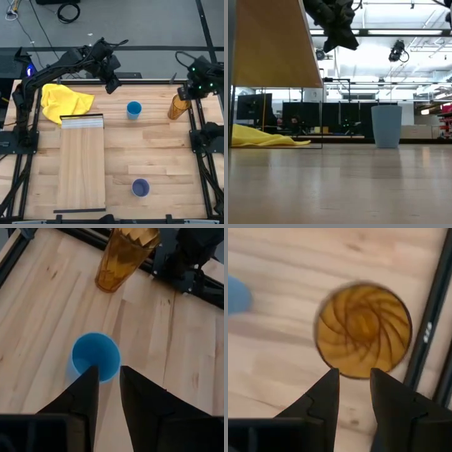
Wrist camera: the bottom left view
[request] I need to line up with the blue cup @ (95,356). How far sideways? Reply in plain English.
[reply] About 8 mm left, I think.
[request] Project the fingertip-to-blue cup @ (95,356) vector onto the approach axis: how long is it? Reply in plain English.
[reply] 246 mm or so.
